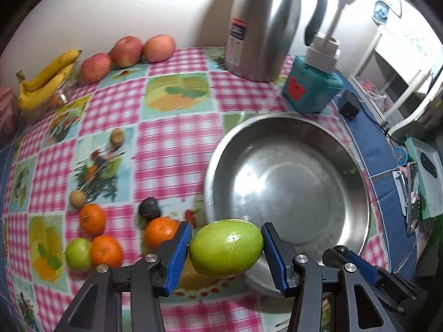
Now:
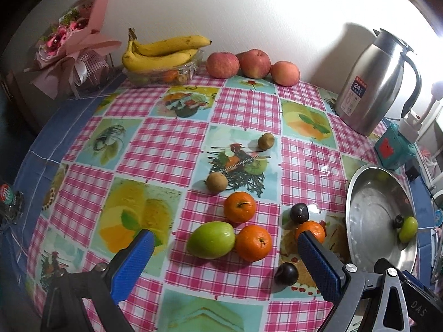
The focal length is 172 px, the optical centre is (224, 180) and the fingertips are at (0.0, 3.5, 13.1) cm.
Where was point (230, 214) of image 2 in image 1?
[85, 229]
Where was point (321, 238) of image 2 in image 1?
[168, 238]
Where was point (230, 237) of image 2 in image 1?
[83, 251]
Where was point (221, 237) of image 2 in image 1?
[75, 254]
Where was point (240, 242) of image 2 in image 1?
[92, 254]
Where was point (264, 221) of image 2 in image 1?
[121, 225]
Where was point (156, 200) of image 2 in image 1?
[50, 228]
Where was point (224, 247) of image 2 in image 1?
[80, 261]
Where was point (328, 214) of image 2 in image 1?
[196, 199]
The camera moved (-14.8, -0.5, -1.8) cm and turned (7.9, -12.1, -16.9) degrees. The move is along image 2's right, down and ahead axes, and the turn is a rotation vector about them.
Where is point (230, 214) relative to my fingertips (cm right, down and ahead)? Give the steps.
Match in image 1: (85, 229)
Lens distortion: too large to triangulate
Depth by eye ≈ 18.6 cm
Right of the camera = (x - centre x) * depth / focal length = (230 - 224) * 18.6 / 172 = 0.6 cm
Down from the camera = (y - centre y) * depth / focal length = (214 - 180) * 18.6 / 172 = 3.7 cm
From the fingertips = (right, down, depth) - fingertips = (0.6, 3.7, 18.6) - (0.0, 3.5, 13.1) = (0.6, 0.2, 5.5) cm
Between the fingers? no
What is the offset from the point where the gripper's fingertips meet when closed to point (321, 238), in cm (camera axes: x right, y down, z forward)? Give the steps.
Match in image 1: (168, 238)
Lens distortion: too large to triangulate
Depth by eye ≈ 16.7 cm
Right of the camera ≈ 11.2 cm
Down from the camera ≈ 6.7 cm
From the fingertips = (right, down, depth) - fingertips = (11.2, 6.7, 16.7) - (0.0, 3.5, 13.1) = (11.2, 3.2, 3.6) cm
Between the fingers? no
